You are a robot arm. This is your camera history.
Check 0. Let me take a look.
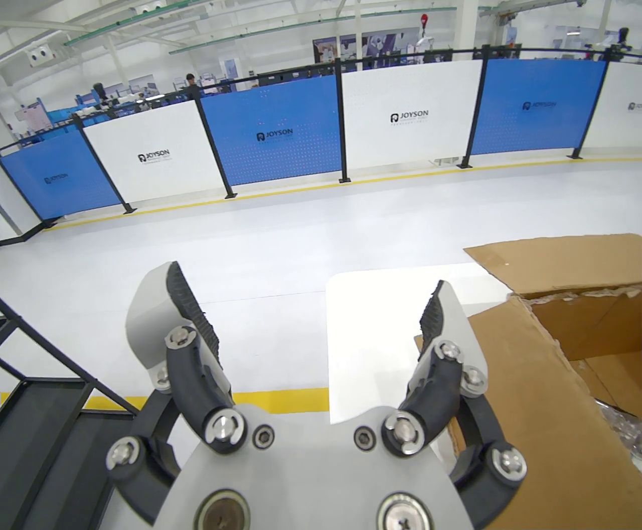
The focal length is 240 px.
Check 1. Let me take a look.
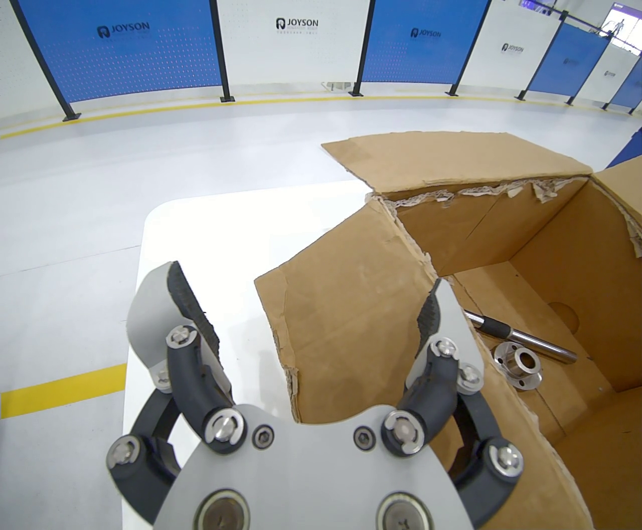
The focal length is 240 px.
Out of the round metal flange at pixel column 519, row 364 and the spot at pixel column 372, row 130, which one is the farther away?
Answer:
The spot at pixel column 372, row 130.
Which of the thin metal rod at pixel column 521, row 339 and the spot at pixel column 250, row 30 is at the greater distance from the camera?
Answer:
The spot at pixel column 250, row 30.
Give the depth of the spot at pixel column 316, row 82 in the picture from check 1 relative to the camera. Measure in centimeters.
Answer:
241 cm.
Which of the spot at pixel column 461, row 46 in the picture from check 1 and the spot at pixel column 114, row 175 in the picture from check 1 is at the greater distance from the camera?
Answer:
The spot at pixel column 461, row 46 in the picture from check 1.
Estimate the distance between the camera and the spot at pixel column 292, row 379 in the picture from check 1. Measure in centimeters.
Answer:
14 cm.
